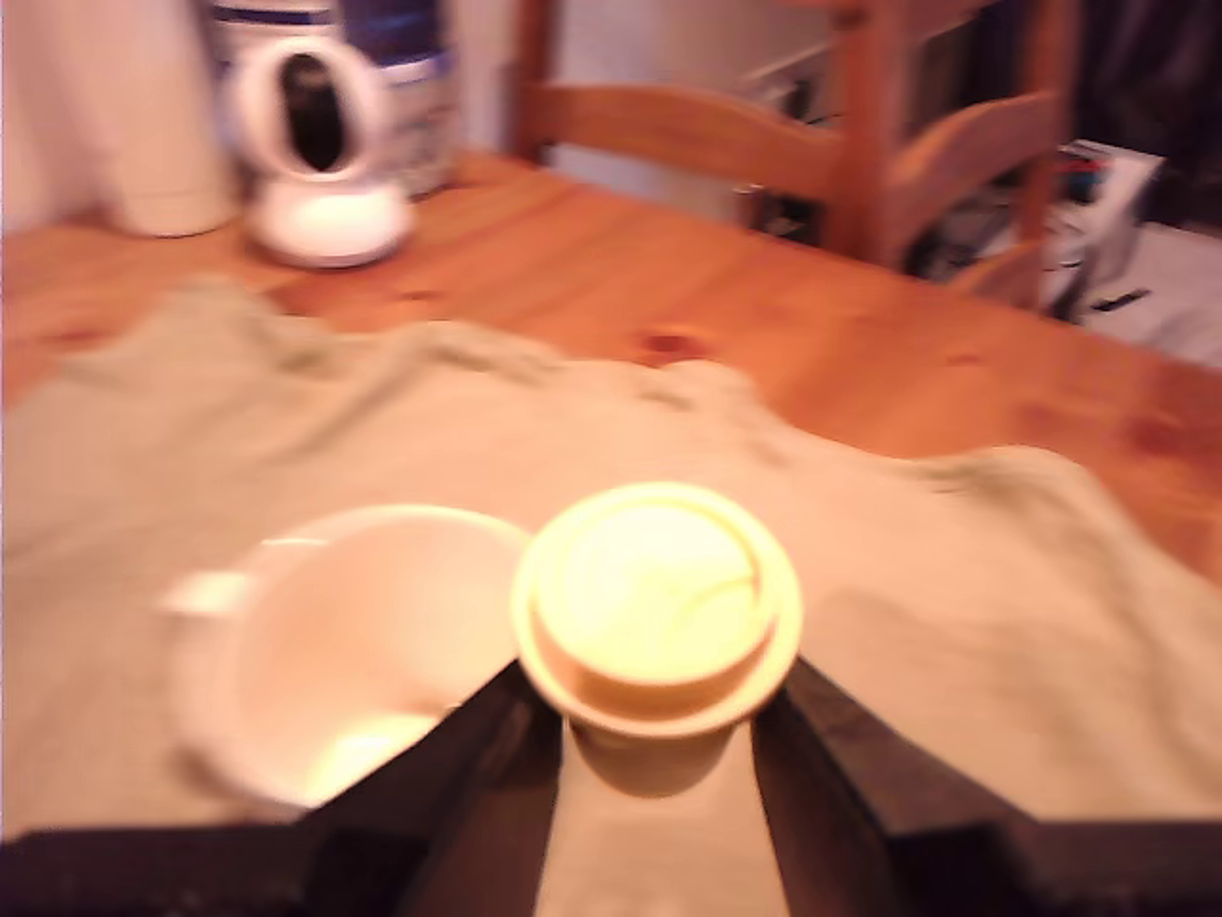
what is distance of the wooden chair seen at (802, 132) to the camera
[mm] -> 647 mm or so.
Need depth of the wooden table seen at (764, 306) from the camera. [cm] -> 48.6 cm, roughly.
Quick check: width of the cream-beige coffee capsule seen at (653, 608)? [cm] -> About 3.7 cm across.
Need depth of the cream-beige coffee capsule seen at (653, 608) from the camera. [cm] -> The depth is 10.6 cm.
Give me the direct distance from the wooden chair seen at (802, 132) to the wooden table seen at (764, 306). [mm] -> Just about 233 mm.
